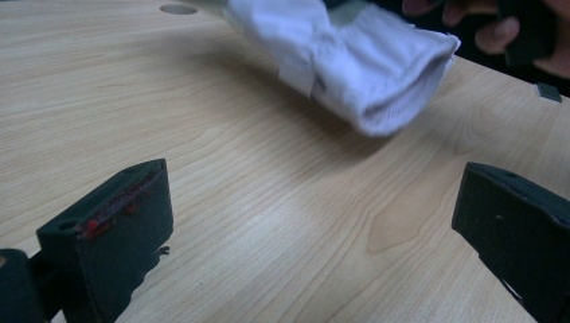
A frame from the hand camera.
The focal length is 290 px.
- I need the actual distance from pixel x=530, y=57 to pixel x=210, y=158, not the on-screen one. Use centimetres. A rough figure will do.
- 20 centimetres.
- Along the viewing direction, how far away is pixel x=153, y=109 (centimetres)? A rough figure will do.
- 21 centimetres.
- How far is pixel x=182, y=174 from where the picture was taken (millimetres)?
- 168 millimetres.
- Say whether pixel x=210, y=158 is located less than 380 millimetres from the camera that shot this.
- Yes.
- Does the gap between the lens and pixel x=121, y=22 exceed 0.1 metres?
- Yes.
